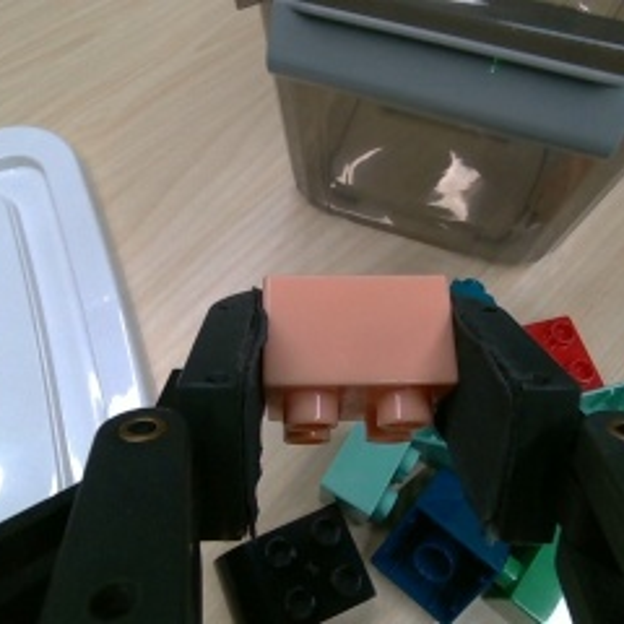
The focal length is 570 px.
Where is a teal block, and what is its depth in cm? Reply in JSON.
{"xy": [370, 466], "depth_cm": 18.4}
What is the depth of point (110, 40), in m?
0.331
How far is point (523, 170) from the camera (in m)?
0.185
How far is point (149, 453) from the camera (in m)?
0.066
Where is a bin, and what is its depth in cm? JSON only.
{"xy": [474, 110], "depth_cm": 13.9}
